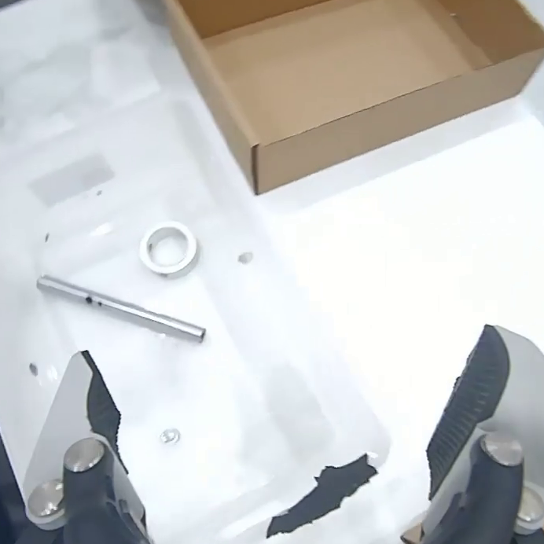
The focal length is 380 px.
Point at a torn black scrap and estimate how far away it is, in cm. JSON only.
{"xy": [335, 483], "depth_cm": 21.6}
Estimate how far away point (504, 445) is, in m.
0.077
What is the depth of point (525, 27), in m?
0.363
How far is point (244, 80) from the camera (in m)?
0.403
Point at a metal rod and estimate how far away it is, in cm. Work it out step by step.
Position in the image: (125, 310)
Edges: (37, 281), (203, 337)
Apparent size = sqrt((203 - 37)^2 + (337 - 281)^2) = 175 px
Physical size: about 15.1 cm
Distance from the camera = focal length * physical size / apparent size = 380 * 15.1 / 175 = 32.8 cm
